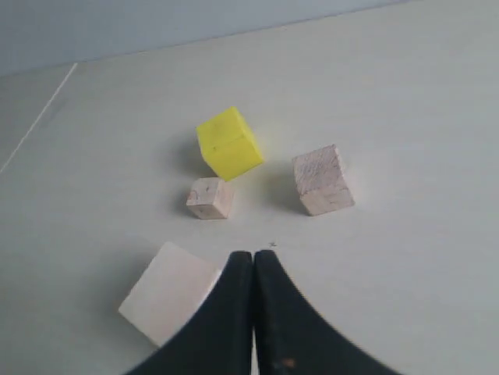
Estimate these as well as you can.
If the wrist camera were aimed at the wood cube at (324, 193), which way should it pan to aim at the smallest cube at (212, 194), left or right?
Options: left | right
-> left
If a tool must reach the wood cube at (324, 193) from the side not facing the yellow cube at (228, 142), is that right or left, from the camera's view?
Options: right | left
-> right
